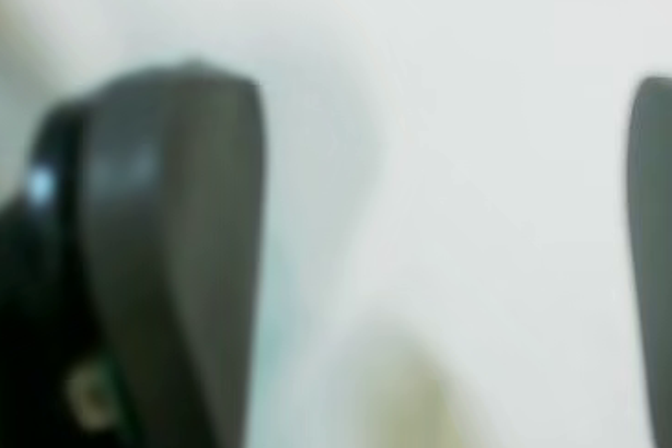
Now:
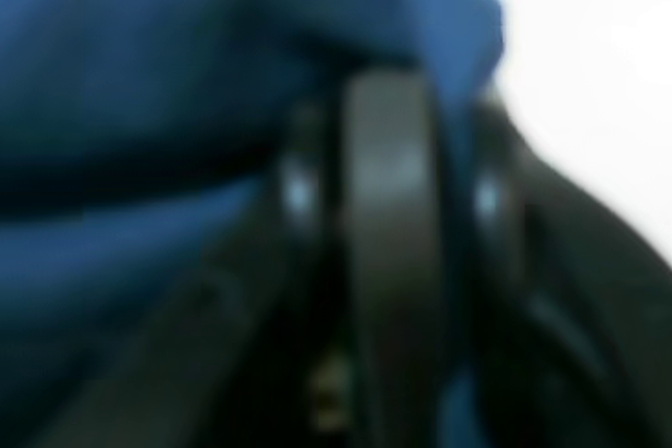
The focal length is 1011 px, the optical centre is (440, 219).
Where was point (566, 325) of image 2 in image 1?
on the gripper
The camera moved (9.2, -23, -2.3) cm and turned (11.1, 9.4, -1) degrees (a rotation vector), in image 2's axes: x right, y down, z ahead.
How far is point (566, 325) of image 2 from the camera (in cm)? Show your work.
In image 1: it moves with the camera, so can't triangulate
Depth ≈ 8.3 cm
